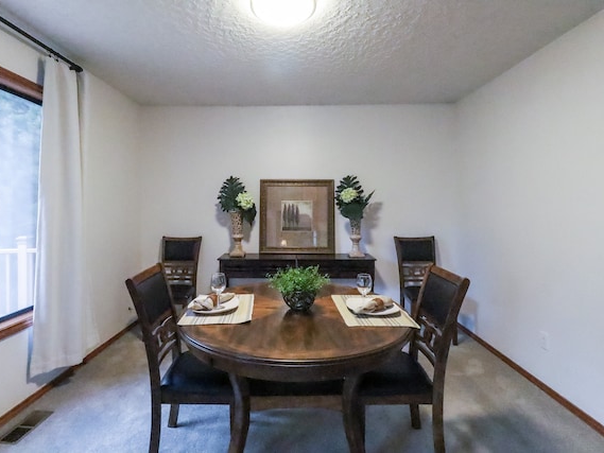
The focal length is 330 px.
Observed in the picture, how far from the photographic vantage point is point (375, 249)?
366 centimetres

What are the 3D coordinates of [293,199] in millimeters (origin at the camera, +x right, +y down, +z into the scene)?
(-98, -292, 3593)

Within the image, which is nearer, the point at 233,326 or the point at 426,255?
the point at 233,326

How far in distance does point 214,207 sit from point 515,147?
9.39ft

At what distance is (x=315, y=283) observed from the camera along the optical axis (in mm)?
1659

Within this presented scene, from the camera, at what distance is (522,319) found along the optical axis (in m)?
2.62

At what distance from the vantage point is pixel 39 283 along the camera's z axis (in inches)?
82.3

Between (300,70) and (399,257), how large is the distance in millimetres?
2016

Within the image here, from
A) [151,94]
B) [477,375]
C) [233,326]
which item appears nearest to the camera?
[233,326]

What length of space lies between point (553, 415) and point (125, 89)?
418 cm

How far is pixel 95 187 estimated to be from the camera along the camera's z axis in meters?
2.77

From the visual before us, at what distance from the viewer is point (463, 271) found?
3.50m

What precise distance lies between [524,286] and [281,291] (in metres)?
2.06

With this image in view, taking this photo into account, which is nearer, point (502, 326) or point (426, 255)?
point (502, 326)

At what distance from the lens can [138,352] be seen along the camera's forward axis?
283cm

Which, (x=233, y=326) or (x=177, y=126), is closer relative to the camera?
(x=233, y=326)

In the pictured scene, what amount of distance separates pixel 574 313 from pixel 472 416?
934mm

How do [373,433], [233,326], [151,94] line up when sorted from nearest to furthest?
[233,326], [373,433], [151,94]

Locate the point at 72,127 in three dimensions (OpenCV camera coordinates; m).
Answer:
(-1.66, -0.71, 2.31)

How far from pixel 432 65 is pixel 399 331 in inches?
86.3

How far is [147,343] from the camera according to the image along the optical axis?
1503mm

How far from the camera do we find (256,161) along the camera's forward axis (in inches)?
142

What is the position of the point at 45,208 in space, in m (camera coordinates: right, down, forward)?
(-1.71, -0.12, 2.11)
